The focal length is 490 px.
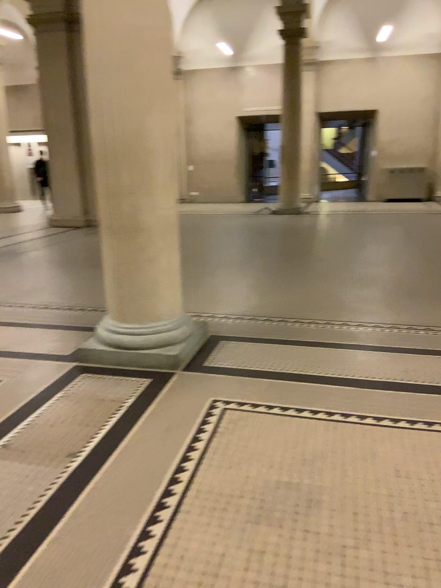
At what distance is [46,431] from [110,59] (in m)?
2.15

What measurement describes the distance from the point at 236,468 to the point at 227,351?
54.1 inches

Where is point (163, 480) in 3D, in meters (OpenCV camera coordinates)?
(-0.24, 0.82, 2.08)

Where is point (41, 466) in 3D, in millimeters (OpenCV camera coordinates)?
(-801, 804, 2199)

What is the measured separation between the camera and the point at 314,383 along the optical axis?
2953 mm

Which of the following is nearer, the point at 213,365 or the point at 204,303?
the point at 213,365

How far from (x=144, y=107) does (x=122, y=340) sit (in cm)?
148

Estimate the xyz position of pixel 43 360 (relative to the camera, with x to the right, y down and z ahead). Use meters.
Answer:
(-1.22, 0.51, 3.38)

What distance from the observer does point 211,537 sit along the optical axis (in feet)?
5.78

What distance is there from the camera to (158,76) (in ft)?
9.53

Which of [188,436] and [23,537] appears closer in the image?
[23,537]

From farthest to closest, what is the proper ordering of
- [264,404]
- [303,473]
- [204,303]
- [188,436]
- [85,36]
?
[204,303] → [85,36] → [264,404] → [188,436] → [303,473]

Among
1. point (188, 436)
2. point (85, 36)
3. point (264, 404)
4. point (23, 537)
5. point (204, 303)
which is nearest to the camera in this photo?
point (23, 537)

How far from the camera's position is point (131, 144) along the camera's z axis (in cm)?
300

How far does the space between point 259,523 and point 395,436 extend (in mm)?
895

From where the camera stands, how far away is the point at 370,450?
2.26 m

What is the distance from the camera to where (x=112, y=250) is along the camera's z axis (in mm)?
3182

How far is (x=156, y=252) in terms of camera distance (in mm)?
3184

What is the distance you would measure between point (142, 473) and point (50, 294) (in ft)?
10.4

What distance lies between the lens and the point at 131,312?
3.24 m

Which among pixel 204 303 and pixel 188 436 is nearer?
pixel 188 436

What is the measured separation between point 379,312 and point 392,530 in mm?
2626

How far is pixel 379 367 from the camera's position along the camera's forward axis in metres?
3.12
